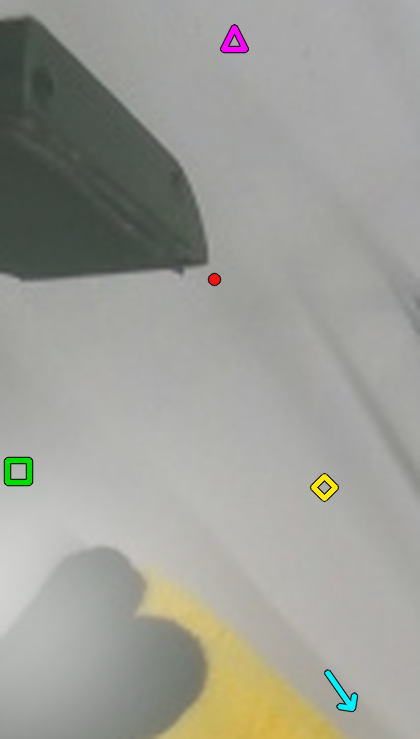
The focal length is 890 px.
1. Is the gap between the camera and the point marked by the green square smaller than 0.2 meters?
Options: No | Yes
Yes
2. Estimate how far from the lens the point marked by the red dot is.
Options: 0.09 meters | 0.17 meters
0.17 meters
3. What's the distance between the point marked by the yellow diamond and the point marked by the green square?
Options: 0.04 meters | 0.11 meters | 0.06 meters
0.06 meters
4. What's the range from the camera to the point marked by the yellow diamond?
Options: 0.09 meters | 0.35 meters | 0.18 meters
0.18 meters
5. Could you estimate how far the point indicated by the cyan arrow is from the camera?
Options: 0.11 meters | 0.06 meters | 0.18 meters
0.18 meters
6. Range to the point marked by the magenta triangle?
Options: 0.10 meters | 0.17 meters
0.17 meters
